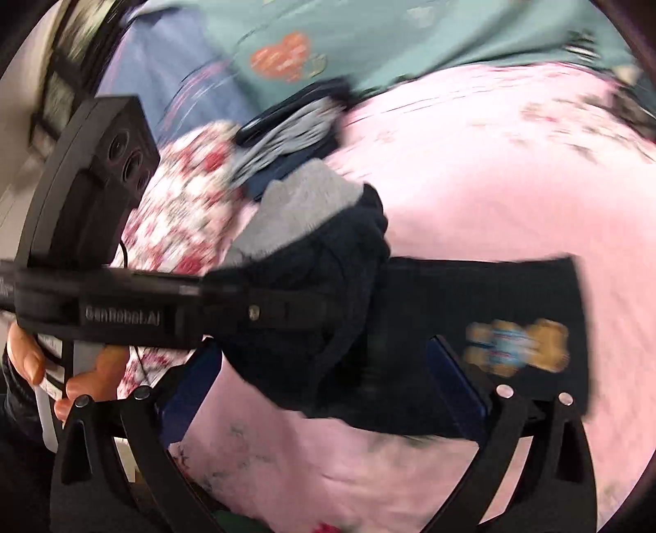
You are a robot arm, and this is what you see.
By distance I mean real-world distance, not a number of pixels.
How far is it from pixel (170, 219) over to pixel (353, 106)? -> around 18.6 inches
Which is further into the scene, pixel (469, 287) or pixel (170, 219)? -> pixel (170, 219)
From where this photo was taken, how far away is pixel (202, 356)? -> around 3.4 inches
Quick one: depth of pixel (431, 433)? -> around 6.2 inches
Find the distance between pixel (353, 106) and the camera. -> around 18.5 inches
What depth would a depth sensor at the camera report for pixel (424, 64)? -> around 14.6 inches
